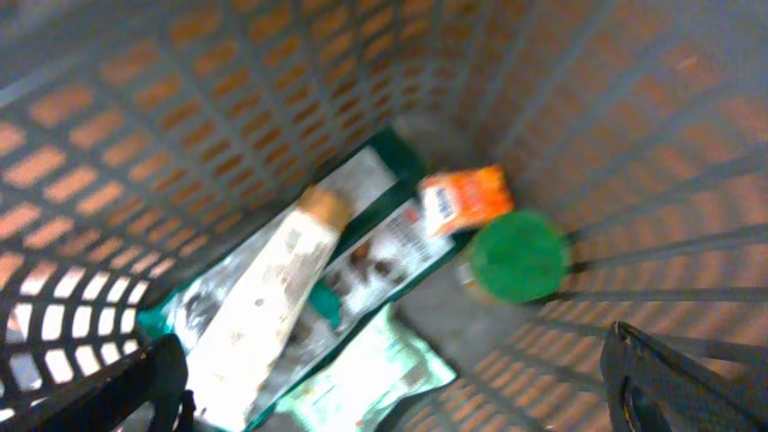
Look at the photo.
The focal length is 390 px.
Is the orange packet at [465, 196] under 10 centimeters wide?
[A] No
[B] Yes
Answer: [B] Yes
To get the green-lidded jar at [513, 263] to the horizontal middle of the wrist-camera image, which way does it need to be moved sideways?
[A] left
[B] right
Answer: [A] left
With respect to the picture, does the green-lidded jar at [513, 263] head down or up to reach the orange packet at [465, 196]?
[A] up
[B] down
Answer: [A] up
